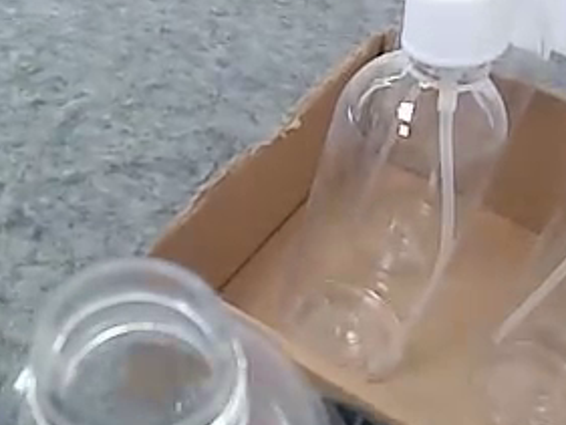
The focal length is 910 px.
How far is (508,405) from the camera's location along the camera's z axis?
0.928 feet

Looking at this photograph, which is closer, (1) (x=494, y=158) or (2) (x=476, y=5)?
(2) (x=476, y=5)

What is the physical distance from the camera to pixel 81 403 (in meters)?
0.108

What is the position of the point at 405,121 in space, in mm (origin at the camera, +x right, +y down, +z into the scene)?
(29, -22, 226)

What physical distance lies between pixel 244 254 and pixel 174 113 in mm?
90

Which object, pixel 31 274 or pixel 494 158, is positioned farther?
pixel 31 274

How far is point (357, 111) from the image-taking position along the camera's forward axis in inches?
9.17

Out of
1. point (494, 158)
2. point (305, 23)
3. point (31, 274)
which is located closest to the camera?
point (494, 158)

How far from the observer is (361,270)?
284 mm

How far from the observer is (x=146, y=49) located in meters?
0.393

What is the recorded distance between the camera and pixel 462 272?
0.323 metres

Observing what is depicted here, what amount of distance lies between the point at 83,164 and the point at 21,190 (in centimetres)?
2.7

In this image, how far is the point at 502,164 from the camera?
1.104ft

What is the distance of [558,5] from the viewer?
0.443 m

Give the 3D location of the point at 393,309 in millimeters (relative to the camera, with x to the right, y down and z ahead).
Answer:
(35, 31, 293)

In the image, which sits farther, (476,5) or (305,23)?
(305,23)

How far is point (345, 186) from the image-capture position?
9.72 inches

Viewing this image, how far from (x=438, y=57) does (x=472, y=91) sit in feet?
0.047

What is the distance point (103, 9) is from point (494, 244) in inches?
7.99

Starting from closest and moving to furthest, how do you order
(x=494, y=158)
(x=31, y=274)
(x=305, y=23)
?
(x=494, y=158) < (x=31, y=274) < (x=305, y=23)

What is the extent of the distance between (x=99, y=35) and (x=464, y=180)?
21.5 centimetres

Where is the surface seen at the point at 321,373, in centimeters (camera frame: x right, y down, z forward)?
(0.9, 3.7, 21.0)

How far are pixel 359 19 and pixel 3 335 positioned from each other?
10.01 inches
